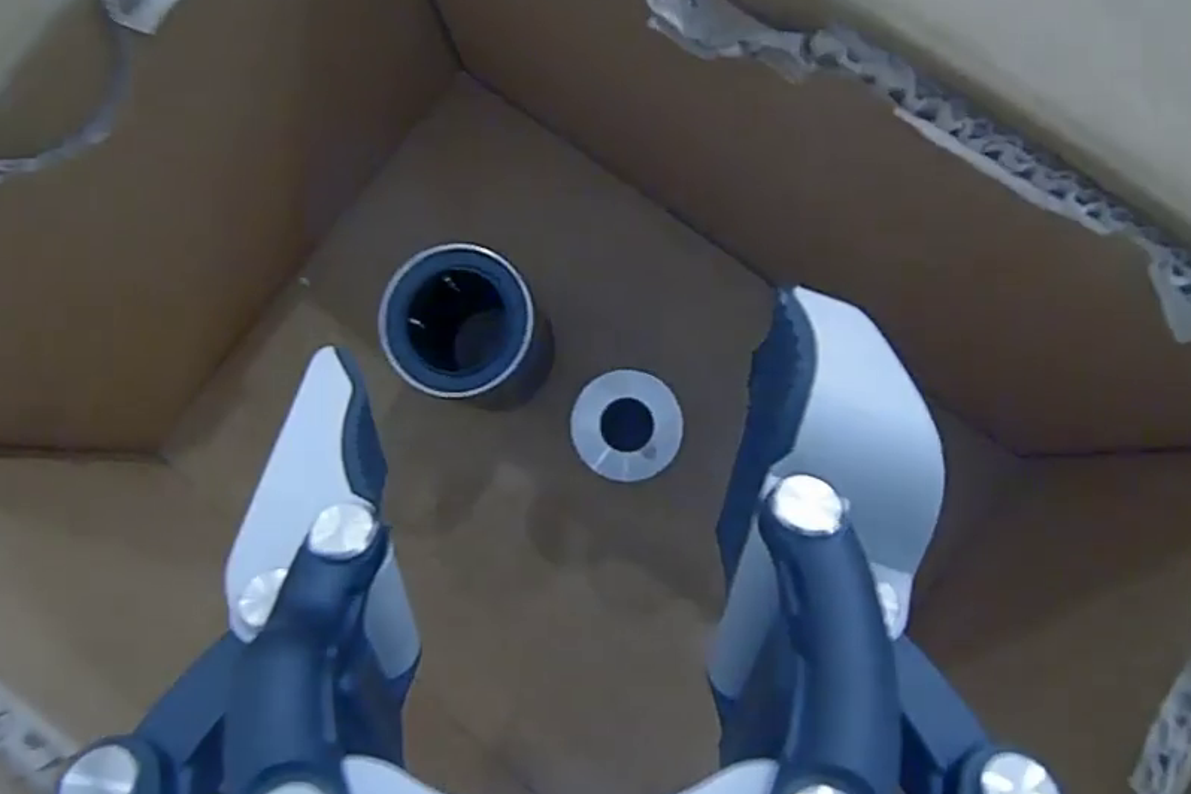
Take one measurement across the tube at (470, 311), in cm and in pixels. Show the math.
Real size ≈ 4.9 cm
Opposite edges: (451, 399), (484, 248)
Apparent size = √((484 - 451)² + (399 - 248)²) = 155 px
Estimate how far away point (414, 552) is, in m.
0.287
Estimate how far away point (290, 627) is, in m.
0.077
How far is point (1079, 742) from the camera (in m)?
0.150
